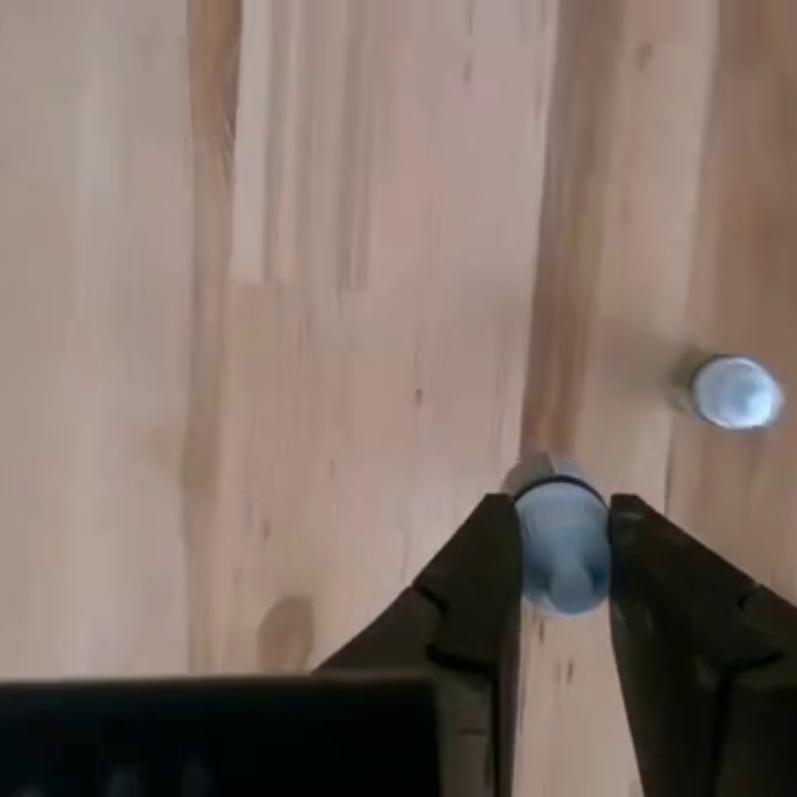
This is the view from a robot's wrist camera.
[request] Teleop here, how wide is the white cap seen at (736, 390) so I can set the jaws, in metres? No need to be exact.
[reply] 0.02 m.
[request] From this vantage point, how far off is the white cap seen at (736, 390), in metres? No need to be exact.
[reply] 0.17 m.
